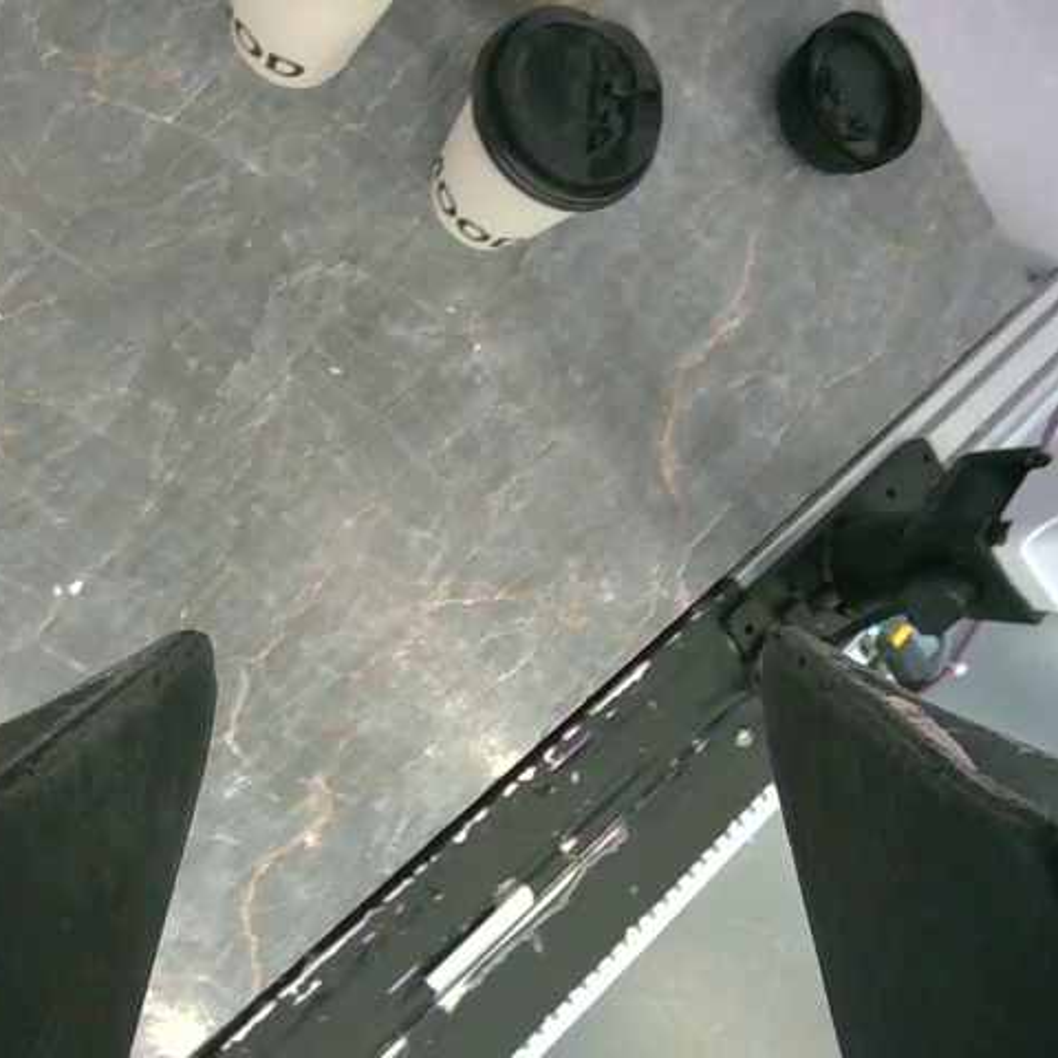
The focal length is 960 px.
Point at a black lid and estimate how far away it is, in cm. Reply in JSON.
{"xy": [567, 82], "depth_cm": 40.9}
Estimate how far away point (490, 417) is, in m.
0.52
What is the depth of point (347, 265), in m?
0.49
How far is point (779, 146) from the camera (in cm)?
60.1
